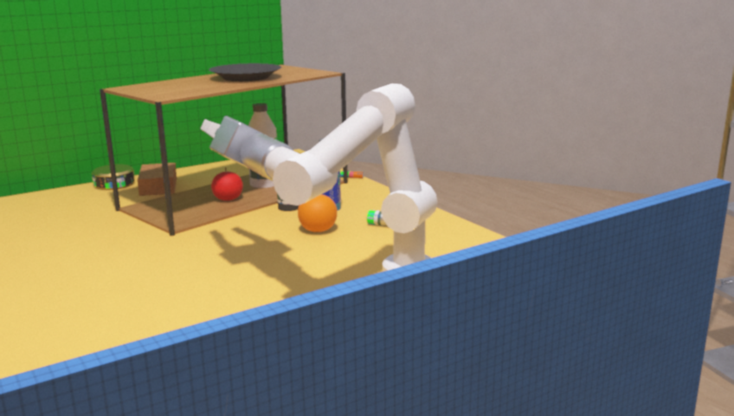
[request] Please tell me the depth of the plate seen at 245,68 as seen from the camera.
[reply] That's 146 centimetres.
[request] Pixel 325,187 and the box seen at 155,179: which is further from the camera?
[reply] The box seen at 155,179 sits farther back.
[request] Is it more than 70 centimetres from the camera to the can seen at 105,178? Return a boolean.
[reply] true
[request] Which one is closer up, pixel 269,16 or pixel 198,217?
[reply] Pixel 198,217, it seems.
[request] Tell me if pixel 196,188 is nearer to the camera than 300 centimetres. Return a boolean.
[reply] true
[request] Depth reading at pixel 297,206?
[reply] 137 centimetres or so.
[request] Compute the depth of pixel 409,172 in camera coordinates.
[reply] It's roughly 99 centimetres from the lens.
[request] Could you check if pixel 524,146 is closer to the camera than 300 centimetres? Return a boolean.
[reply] false
